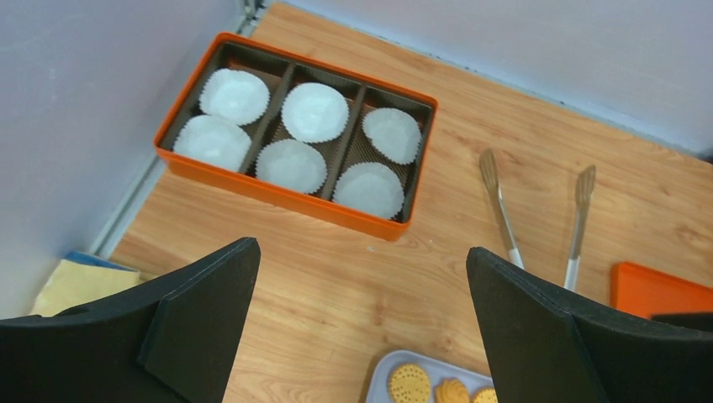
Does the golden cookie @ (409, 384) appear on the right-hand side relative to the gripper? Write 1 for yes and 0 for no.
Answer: 1
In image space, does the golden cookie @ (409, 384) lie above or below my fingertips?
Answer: Below.
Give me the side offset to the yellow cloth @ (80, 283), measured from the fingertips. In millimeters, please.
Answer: Left 298 millimeters.
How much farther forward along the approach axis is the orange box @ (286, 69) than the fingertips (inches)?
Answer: 15.5 inches.
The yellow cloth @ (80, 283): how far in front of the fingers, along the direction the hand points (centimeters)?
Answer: 9.1 centimeters.
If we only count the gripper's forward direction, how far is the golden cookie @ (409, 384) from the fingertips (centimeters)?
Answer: 2.5 centimeters.
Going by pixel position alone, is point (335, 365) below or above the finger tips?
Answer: Below.
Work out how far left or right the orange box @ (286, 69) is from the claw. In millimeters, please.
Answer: Left 116 millimeters.
